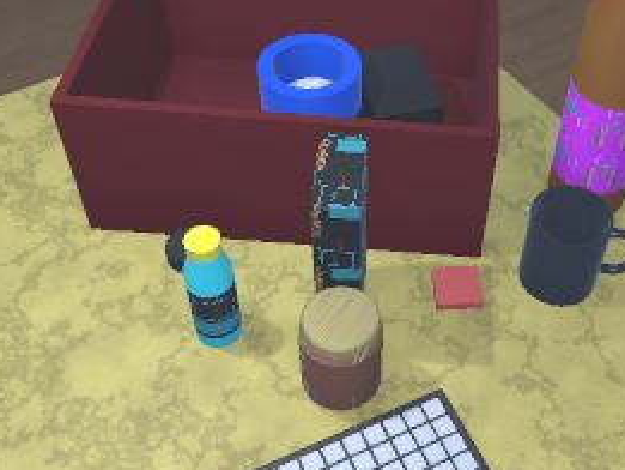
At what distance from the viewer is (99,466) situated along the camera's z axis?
77.7cm

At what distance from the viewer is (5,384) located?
0.833m

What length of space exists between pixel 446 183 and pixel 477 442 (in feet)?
0.783

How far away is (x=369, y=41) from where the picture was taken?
1.072 meters

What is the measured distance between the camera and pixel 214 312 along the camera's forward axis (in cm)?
80.6

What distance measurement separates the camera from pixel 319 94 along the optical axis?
88.6 cm

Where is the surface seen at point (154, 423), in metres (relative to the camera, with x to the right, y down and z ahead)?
(-0.133, 0.162, 0.800)

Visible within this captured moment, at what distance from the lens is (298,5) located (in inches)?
41.29

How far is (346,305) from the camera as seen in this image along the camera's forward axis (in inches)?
29.59

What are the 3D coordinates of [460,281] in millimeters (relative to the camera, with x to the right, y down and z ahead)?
(148, 46, 873)

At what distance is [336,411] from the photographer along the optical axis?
0.797 meters
